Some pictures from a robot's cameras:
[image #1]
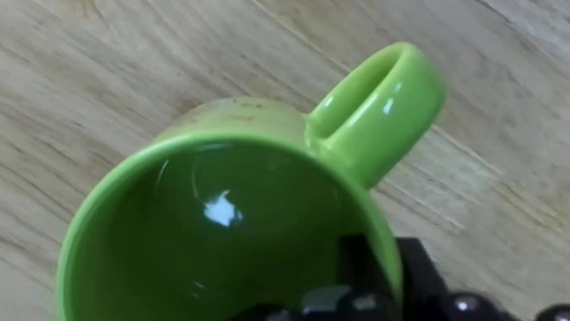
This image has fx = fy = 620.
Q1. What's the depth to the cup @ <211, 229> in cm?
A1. 23.7

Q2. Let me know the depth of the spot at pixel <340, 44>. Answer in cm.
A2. 26.5

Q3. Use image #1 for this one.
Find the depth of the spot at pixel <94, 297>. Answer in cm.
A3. 17.5

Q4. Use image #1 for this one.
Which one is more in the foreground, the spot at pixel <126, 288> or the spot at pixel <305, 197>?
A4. spot at pixel <126, 288>

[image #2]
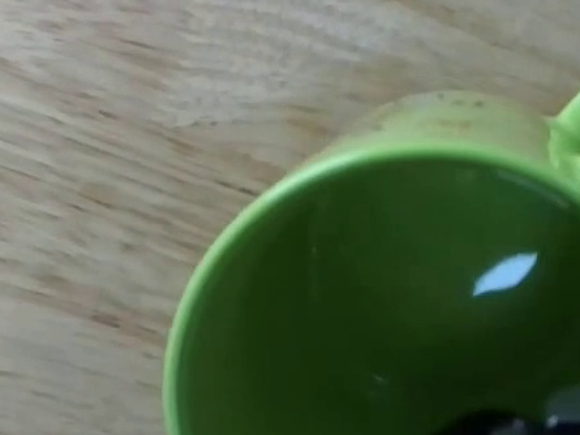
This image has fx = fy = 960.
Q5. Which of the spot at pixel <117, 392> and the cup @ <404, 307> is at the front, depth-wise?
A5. cup @ <404, 307>

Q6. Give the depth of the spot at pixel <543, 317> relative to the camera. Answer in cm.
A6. 23.1

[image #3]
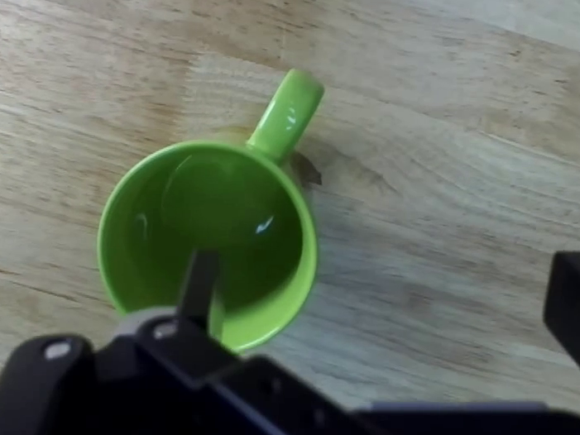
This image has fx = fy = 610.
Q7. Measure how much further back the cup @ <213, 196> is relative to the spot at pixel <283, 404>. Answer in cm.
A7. 23.5

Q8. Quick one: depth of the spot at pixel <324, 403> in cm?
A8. 8.9

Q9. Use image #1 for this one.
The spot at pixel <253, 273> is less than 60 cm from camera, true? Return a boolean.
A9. True

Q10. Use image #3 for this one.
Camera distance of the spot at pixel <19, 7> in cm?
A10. 30.8

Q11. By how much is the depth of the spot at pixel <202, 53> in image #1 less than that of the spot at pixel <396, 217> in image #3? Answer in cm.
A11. 6.2

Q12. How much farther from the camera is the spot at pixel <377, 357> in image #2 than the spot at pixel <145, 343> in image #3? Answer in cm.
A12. 12.7

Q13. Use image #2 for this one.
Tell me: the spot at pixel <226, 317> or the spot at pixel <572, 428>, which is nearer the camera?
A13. spot at pixel <572, 428>

